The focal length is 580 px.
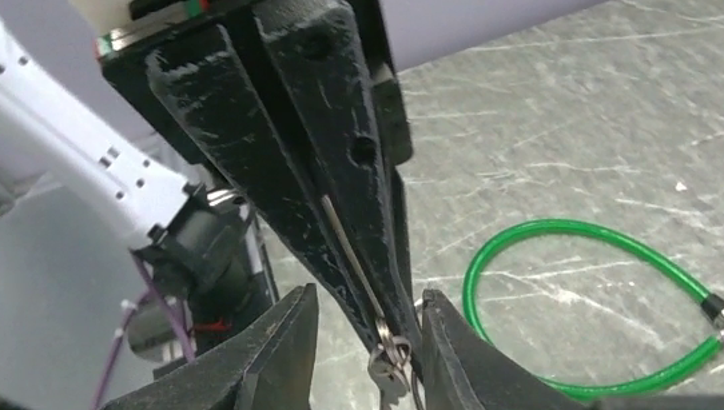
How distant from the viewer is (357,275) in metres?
0.173

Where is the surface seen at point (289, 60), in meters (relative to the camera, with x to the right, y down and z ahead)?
(-0.017, -0.034, 0.140)

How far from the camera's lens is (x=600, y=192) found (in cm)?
60.9

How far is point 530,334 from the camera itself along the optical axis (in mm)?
524

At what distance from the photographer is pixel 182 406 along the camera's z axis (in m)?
0.073

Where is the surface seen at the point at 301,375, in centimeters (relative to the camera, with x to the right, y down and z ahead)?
(-1.3, 3.6, 12.0)

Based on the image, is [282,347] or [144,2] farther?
[144,2]

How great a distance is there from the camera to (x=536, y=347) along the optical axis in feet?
1.687

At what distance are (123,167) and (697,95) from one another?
0.630 meters

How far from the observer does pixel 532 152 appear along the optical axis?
66.0 cm

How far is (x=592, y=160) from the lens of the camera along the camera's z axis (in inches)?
25.09

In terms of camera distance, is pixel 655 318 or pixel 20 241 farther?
pixel 20 241

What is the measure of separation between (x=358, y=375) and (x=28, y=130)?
332 millimetres

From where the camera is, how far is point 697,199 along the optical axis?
1.912ft

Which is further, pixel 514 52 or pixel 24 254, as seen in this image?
pixel 514 52

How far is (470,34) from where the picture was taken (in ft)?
2.709

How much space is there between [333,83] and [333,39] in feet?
0.038

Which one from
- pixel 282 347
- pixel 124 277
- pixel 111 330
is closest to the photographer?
pixel 282 347

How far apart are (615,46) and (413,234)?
390 millimetres

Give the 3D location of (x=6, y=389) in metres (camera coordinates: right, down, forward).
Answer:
(-0.354, 0.184, 0.582)

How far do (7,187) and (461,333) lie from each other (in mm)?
796

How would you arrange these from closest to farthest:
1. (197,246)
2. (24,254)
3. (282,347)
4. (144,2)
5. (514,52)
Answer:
1. (282,347)
2. (144,2)
3. (197,246)
4. (24,254)
5. (514,52)

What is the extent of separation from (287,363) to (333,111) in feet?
0.231
